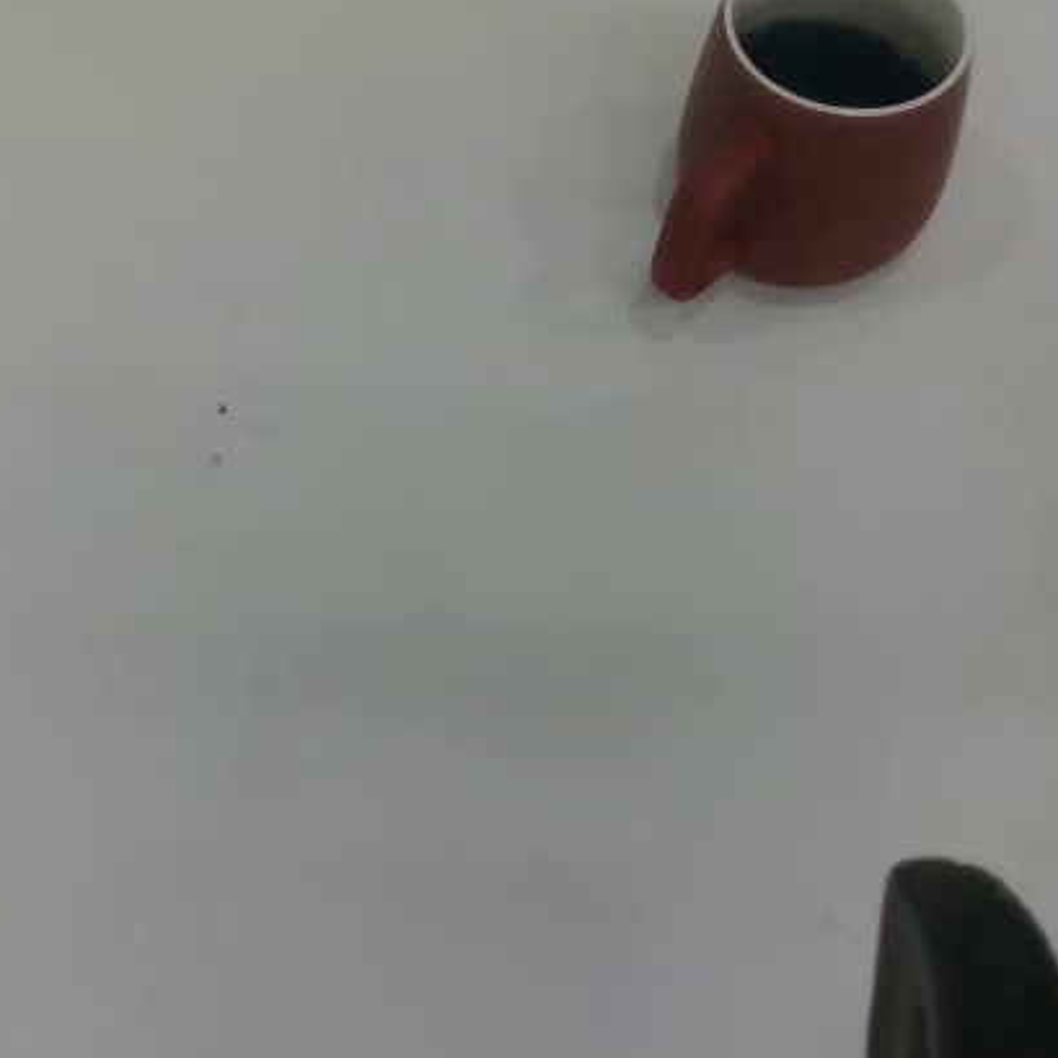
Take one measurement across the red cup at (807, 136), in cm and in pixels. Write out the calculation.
Real span ≈ 9.1 cm
Opposite edges: (683, 111), (951, 167)
Apparent span = √((951 - 683)² + (167 - 111)²) = 274 px
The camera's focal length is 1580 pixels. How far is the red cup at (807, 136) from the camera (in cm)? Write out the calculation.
Depth = focal length · real span / apparent span = 1580 · 9.1 / 274 = 52.5 cm
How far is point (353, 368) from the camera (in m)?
0.546
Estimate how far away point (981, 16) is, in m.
0.617
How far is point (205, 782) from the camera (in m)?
0.482
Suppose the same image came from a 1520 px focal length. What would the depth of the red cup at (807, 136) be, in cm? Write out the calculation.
Depth = focal length · real span / apparent span = 1520 · 9.1 / 274 = 50.5 cm
